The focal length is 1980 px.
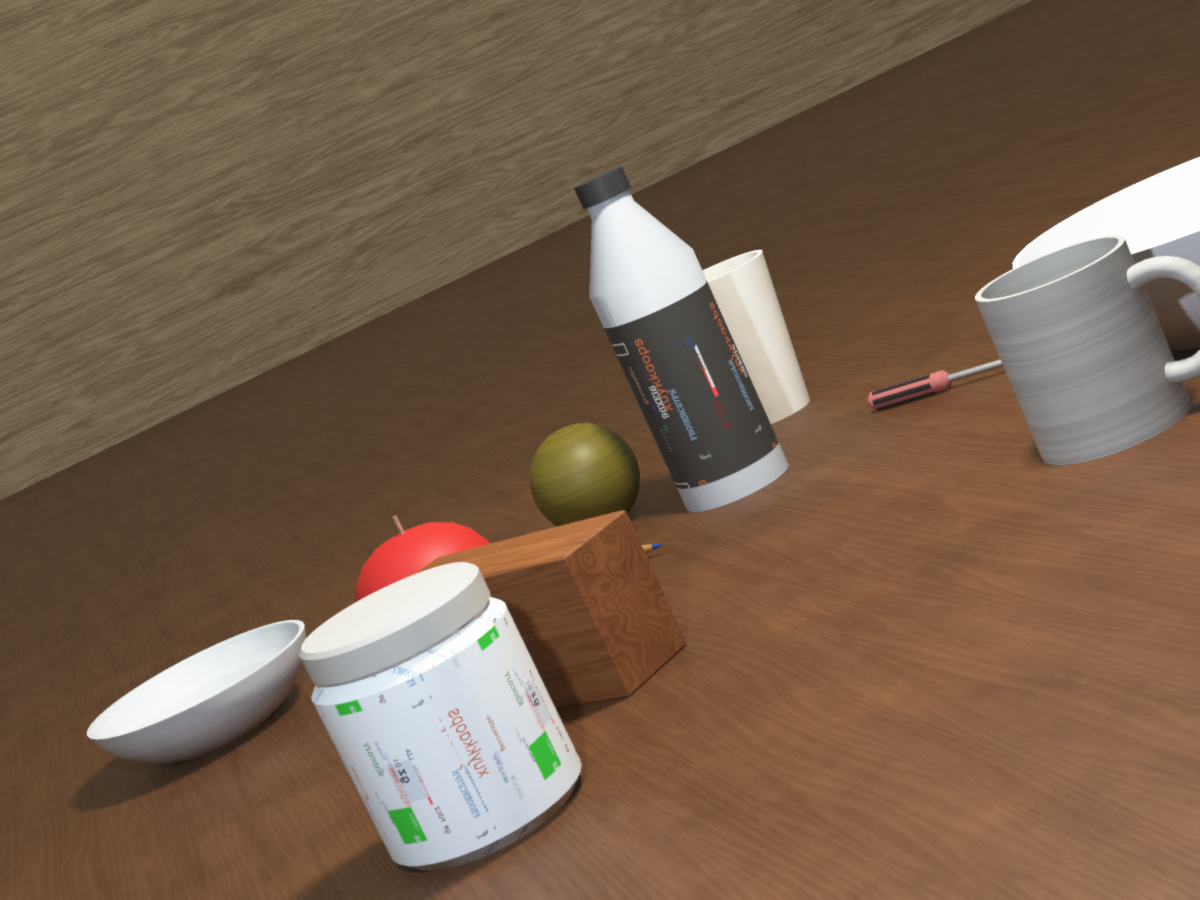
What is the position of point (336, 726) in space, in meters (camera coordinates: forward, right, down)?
(0.764, -0.101, 0.106)

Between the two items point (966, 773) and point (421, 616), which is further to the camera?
point (421, 616)

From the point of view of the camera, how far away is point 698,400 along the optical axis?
1.11m

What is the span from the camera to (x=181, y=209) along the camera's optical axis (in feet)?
11.39

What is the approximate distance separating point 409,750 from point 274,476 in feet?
4.57

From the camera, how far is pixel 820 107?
12.113 ft

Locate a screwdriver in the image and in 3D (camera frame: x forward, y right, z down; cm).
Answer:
[922,386], at (115.3, 18.7, -3.7)

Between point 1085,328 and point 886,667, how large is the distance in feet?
0.69

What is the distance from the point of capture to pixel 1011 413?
104.2 cm

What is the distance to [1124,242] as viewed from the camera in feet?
2.95

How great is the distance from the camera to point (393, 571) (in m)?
1.01

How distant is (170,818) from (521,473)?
537 mm

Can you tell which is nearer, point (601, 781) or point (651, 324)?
point (601, 781)

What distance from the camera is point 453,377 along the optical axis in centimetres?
224.5

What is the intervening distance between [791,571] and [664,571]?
0.12m

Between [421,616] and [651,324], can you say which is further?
[651,324]

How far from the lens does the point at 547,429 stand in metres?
1.63

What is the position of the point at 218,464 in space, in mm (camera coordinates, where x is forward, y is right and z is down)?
(2456, -472, 18)

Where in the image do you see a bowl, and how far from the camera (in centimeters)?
(197, 684), 118.6 centimeters
